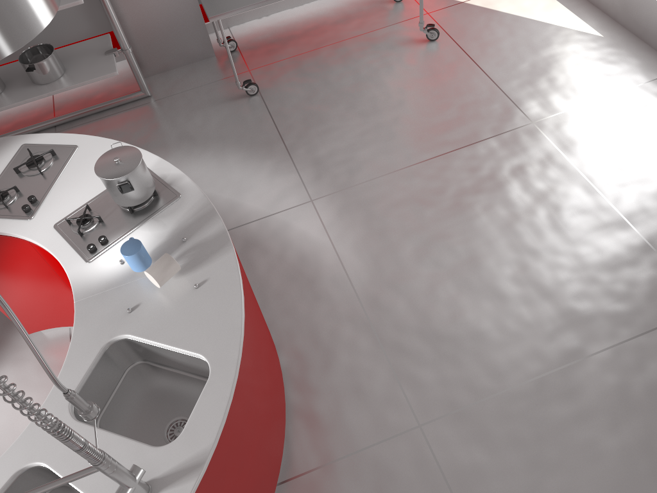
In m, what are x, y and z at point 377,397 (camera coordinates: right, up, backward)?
(0.23, -0.70, -2.63)

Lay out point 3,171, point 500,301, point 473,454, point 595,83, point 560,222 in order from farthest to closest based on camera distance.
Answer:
point 595,83
point 560,222
point 500,301
point 3,171
point 473,454

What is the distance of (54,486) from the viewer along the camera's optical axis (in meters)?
1.40

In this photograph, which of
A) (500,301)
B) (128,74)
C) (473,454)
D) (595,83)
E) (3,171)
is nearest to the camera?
(473,454)

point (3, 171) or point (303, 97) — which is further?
point (303, 97)

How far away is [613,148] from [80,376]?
3.11 meters

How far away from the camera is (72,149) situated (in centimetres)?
261

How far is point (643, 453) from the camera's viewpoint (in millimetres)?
2335

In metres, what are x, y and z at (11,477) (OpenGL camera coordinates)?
(-0.95, -0.69, -1.70)

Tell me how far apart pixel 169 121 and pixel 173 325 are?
2.53 m

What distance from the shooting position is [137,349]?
2026 mm

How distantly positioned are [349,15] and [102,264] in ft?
10.9

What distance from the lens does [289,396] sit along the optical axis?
2683 millimetres

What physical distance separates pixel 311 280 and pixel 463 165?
1196mm

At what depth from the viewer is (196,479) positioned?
1621 mm

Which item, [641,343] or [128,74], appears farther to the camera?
[128,74]

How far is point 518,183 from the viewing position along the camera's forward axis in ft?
10.9

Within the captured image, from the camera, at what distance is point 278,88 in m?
4.18

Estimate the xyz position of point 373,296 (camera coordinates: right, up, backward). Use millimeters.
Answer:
(233, -259, -2968)

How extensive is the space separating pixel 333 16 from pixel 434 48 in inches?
38.2

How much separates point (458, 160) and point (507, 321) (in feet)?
3.76

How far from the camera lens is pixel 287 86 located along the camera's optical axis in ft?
13.7

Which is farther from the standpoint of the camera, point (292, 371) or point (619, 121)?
point (619, 121)
